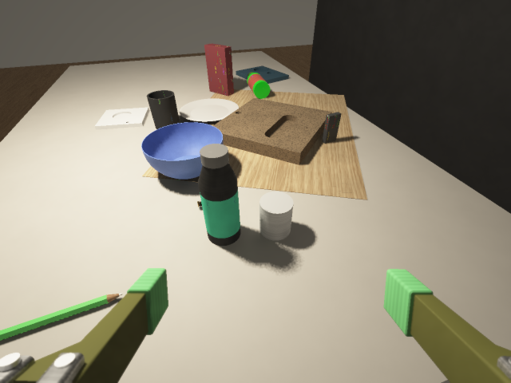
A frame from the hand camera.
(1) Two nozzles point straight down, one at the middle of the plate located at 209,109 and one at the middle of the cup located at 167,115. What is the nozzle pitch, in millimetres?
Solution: 115 mm
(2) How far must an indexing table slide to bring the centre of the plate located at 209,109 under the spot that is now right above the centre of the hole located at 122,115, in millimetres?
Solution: 214 mm
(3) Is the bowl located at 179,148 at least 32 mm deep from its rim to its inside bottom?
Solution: Yes
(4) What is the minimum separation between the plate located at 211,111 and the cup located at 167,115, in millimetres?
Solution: 11 mm
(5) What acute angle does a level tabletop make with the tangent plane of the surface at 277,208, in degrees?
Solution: 0 degrees
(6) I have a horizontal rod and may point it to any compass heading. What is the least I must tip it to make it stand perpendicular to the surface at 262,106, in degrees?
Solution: 90 degrees
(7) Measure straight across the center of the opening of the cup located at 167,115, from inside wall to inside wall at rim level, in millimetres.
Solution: 51 mm
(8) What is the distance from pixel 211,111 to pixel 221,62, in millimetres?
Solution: 154 mm
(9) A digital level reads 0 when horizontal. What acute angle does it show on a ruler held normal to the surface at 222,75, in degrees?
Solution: 0 degrees
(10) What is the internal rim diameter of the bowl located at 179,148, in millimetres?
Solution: 131 mm
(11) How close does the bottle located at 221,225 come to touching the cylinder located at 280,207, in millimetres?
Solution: 26 mm
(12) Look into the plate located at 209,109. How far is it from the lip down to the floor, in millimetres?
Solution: 8 mm
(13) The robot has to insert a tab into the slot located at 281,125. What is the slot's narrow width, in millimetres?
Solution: 34 mm
